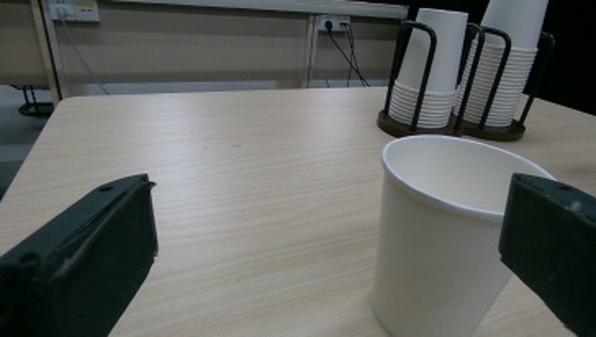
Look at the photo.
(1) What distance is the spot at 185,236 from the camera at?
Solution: I'd say 23.3 cm.
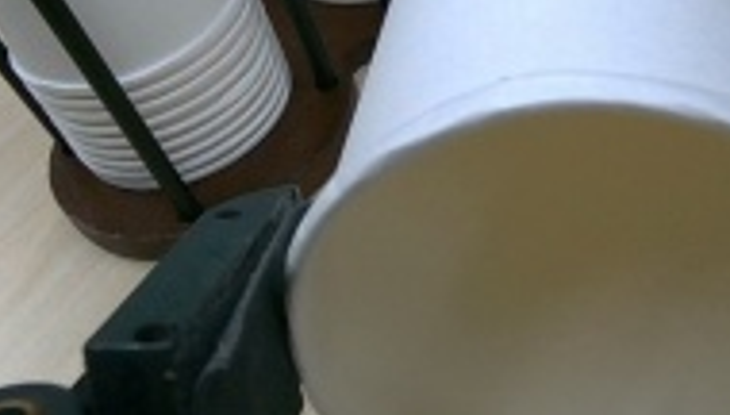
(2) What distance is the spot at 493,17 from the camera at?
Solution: I'd say 7.5 cm.
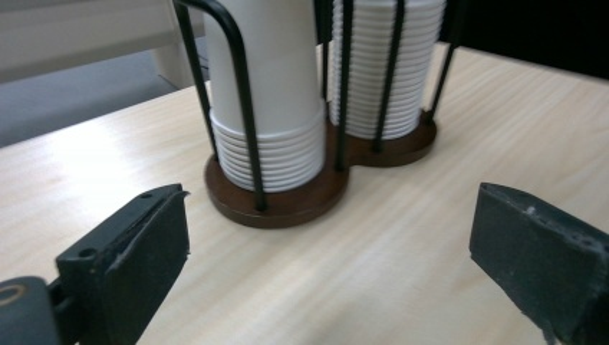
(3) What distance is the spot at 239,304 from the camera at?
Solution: I'd say 15.9 cm.
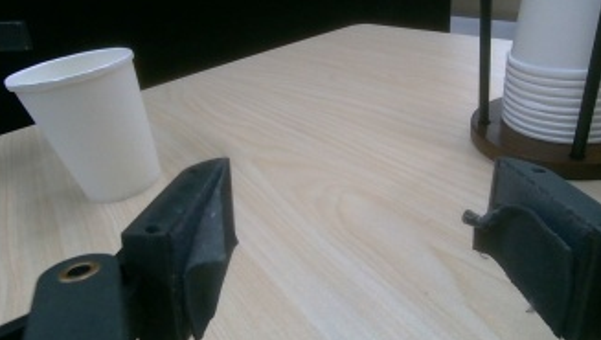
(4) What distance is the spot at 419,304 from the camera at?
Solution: I'd say 16.7 cm.
